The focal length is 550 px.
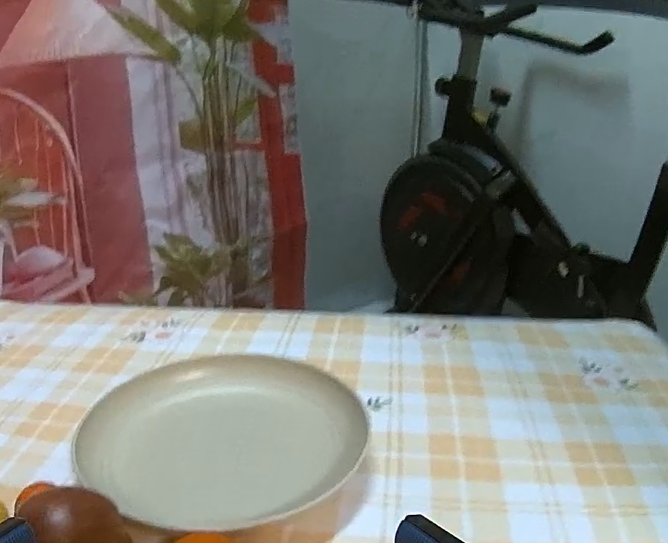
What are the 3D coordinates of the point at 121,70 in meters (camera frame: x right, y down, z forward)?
(-0.328, -0.347, 0.829)

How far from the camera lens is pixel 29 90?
0.713 metres

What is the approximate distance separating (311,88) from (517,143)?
0.613 metres

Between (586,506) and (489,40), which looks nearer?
(586,506)

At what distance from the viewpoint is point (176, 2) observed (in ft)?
2.882

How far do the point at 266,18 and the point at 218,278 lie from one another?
0.545 m

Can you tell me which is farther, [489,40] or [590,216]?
[489,40]

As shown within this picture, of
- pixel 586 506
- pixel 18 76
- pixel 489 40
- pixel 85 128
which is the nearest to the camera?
pixel 586 506

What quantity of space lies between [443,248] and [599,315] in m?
0.478

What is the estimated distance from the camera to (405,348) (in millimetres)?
515

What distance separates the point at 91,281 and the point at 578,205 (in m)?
1.240

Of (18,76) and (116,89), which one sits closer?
(18,76)

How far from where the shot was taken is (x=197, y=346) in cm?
51.4

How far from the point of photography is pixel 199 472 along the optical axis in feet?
1.090

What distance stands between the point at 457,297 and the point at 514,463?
119.5 centimetres

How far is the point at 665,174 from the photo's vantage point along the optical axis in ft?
3.182

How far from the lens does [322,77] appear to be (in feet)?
5.142

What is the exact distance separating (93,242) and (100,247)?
15mm

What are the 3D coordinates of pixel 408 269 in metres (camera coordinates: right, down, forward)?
(0.219, -0.010, 1.634)

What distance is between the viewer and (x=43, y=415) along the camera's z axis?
1.288ft

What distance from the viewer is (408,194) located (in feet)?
5.128

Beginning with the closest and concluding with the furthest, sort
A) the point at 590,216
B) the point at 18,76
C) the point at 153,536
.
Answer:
1. the point at 153,536
2. the point at 18,76
3. the point at 590,216

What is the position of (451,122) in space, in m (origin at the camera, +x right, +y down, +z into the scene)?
(0.315, -0.393, 1.393)
